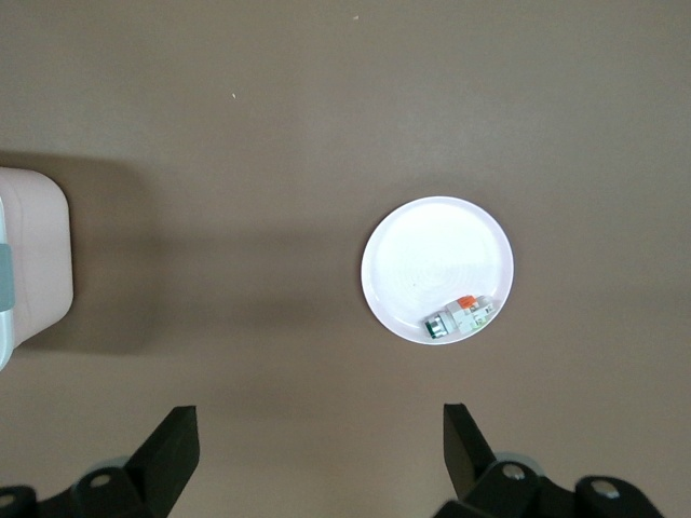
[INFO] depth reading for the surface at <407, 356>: 54.6 cm.
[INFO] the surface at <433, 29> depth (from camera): 47.3 cm.
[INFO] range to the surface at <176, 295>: 54.0 cm.
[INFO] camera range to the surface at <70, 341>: 55.7 cm.
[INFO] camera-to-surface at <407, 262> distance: 52.1 cm.
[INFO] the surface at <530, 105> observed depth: 48.5 cm.
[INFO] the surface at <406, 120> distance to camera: 49.2 cm.
